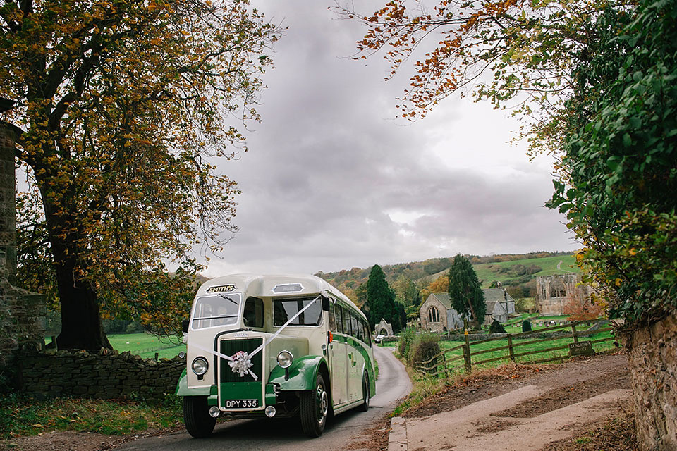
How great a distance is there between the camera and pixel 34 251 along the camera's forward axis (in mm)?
16531

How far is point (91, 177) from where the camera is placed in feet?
42.2

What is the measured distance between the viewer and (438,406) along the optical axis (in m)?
10.4

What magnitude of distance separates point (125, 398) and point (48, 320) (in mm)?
3908

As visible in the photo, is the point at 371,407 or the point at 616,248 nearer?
the point at 616,248

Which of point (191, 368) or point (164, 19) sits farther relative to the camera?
point (164, 19)

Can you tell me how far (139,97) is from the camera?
13.5m

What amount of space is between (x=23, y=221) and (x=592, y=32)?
1731cm

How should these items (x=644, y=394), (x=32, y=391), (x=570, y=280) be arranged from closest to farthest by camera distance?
(x=644, y=394) → (x=32, y=391) → (x=570, y=280)

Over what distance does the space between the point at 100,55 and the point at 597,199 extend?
548 inches

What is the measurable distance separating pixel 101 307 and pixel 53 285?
2672 mm

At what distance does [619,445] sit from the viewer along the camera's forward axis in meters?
5.46

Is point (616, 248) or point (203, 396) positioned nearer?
point (616, 248)

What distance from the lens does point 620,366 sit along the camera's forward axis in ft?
42.7

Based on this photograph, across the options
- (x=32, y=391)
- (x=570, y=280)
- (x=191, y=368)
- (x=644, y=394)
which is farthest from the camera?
(x=570, y=280)

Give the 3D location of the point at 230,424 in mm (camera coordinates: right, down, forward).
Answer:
(-2487, 4607, 12109)

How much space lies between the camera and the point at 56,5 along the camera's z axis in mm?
12336

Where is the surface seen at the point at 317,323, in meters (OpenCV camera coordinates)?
(-0.44, 2.08, 11.06)

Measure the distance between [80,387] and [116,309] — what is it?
2.46 m

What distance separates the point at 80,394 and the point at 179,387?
5.69 metres

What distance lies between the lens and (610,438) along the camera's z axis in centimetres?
575

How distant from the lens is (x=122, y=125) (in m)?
13.7

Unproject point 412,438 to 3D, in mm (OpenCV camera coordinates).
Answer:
(1082, 3101, 7613)
